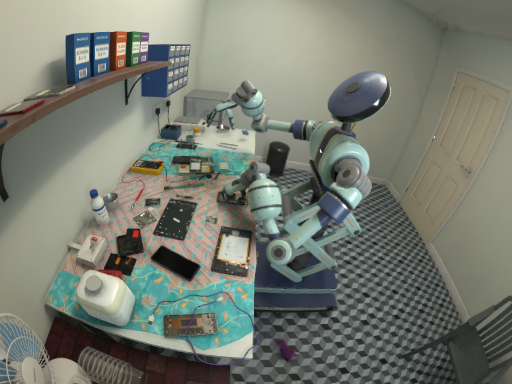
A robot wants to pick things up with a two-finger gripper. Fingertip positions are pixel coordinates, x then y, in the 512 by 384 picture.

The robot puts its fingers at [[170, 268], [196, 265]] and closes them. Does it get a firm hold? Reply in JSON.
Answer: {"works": false, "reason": "too_narrow"}

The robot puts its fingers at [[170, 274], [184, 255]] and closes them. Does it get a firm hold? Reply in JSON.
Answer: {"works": true}

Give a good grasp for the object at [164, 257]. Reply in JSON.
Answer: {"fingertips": [[167, 272], [182, 253]]}

